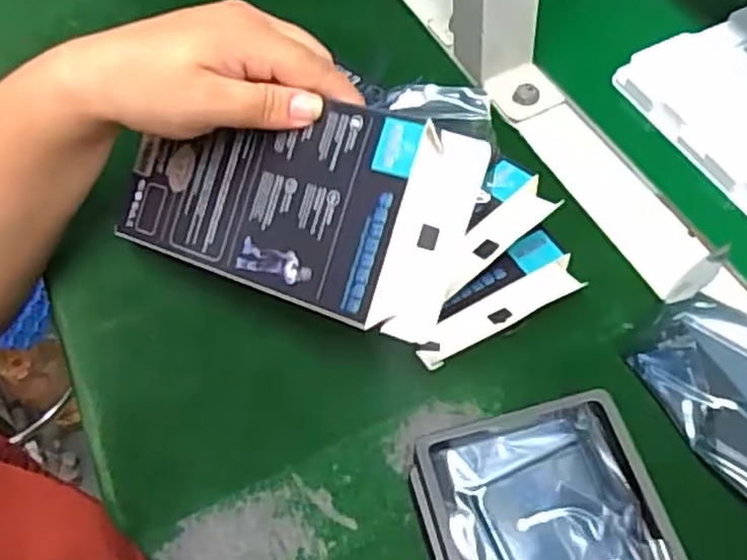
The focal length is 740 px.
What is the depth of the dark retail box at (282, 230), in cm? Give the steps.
Endpoints: (143, 140), (453, 249)
Real size: about 16.0 cm
Size in the image = sqrt((453 - 143)^2 + (249 - 140)^2) = 329 px
Depth = focal length * real size / size in the image = 740 * 16.0 / 329 = 36.0 cm
